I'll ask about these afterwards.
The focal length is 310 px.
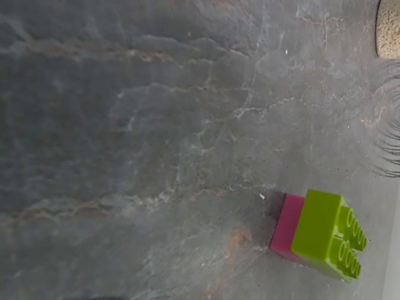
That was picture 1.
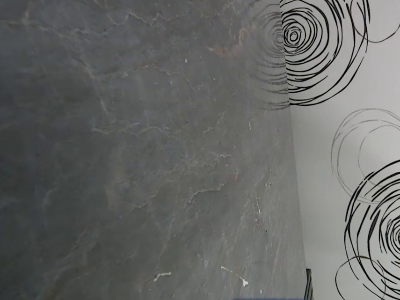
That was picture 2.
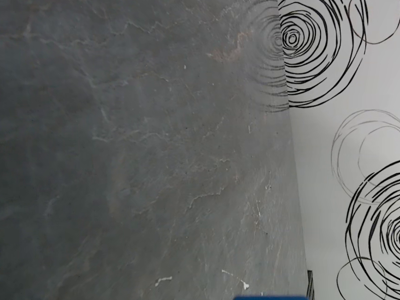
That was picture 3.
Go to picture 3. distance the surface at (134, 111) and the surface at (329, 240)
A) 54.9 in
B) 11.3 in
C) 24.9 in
C)
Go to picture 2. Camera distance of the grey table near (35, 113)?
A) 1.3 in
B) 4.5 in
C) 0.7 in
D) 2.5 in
B)
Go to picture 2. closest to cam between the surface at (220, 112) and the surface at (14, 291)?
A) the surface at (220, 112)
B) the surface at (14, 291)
B)
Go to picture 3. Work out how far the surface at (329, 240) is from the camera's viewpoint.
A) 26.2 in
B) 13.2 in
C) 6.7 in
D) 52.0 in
A)
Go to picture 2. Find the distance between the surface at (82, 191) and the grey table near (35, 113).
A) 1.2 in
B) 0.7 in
A)
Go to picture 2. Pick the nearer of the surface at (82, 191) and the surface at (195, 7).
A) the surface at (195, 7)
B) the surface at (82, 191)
B)
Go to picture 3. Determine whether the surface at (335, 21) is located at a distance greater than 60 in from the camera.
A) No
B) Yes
A)
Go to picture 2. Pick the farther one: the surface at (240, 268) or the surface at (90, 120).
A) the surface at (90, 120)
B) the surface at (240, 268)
B)
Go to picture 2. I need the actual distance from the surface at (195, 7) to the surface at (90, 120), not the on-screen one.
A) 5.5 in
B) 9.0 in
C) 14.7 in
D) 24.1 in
A)
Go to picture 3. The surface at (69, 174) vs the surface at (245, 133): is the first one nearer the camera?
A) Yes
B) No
A)
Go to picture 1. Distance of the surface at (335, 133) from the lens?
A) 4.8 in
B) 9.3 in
B)
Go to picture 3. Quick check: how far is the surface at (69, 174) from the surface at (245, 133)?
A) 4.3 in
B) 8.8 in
B)
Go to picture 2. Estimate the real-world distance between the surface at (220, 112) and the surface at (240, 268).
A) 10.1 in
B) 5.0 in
B)
